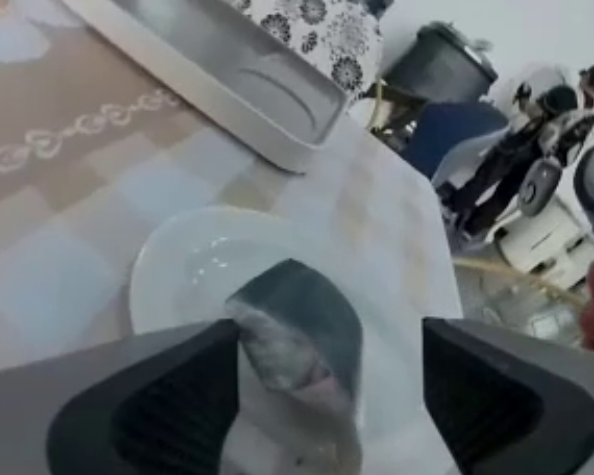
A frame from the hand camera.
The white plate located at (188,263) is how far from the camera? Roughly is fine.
About 13 centimetres.

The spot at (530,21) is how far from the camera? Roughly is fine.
About 166 centimetres.

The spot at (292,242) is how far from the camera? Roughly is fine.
About 17 centimetres.

